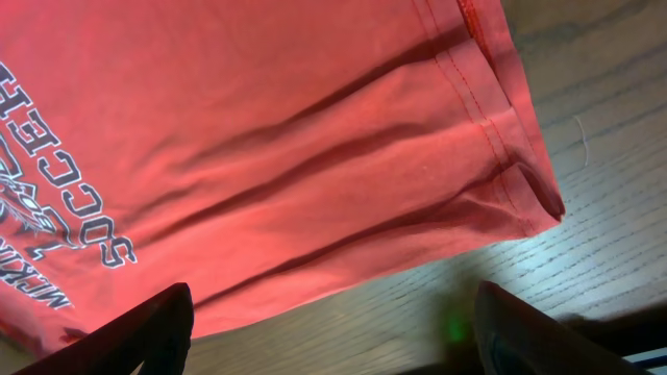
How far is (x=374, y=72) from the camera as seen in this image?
19.5cm

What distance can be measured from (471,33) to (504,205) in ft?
0.311

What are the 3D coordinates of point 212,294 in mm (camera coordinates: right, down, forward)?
(-109, 100, 311)

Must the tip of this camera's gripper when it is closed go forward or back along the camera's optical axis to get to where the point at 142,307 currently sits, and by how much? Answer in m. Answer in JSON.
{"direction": "back", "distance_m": 0.019}

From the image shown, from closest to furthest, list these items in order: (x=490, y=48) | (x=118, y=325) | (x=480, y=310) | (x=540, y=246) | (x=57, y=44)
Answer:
(x=118, y=325) → (x=480, y=310) → (x=490, y=48) → (x=540, y=246) → (x=57, y=44)

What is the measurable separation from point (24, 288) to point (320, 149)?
43.2 cm

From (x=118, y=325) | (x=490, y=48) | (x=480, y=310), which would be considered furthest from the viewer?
(x=490, y=48)

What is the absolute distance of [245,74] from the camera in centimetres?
21.8

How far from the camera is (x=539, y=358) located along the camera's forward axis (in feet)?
0.223

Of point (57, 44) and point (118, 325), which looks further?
point (57, 44)

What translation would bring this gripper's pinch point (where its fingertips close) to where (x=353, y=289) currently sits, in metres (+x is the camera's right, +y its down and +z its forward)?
(0.019, 0.046, 0.172)

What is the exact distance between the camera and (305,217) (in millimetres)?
248

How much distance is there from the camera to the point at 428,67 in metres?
0.183

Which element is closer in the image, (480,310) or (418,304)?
(480,310)

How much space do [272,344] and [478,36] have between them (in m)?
0.301

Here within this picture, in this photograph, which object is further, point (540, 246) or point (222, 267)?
point (222, 267)

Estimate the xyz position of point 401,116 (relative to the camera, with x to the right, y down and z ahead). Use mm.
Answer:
(42, -41, 199)

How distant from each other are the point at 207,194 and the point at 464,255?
0.639ft

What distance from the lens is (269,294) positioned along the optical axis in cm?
29.0

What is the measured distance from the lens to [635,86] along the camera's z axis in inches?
6.45

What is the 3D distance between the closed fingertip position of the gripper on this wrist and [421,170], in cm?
13.5

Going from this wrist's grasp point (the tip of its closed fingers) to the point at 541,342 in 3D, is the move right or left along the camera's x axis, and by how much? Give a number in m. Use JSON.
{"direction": "right", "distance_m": 0.042}

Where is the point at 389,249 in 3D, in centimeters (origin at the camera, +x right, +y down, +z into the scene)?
(4.0, 4.4, 23.3)

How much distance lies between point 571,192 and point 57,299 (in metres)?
0.515

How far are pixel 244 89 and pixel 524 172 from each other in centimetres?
17.8

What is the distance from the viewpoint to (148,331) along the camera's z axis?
0.074 m

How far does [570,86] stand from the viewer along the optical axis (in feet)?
0.562
